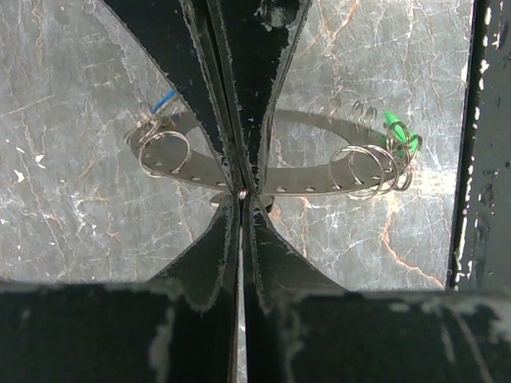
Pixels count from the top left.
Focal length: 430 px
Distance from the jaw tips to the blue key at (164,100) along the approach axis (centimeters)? Roughly 15.5 cm ahead of the tips.
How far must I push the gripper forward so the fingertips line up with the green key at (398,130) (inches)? Around 5.0 in forward.
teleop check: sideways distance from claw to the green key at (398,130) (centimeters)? From here, 11.4 cm to the right.
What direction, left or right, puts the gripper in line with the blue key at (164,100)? My answer: left.
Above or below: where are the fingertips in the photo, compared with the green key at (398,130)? In the photo, the fingertips are below the green key at (398,130).
